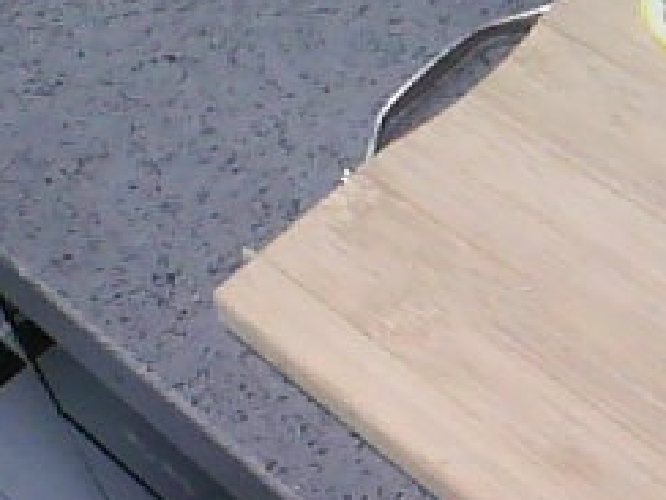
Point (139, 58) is 0 cm above the countertop.
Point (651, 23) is 2 cm above the countertop.
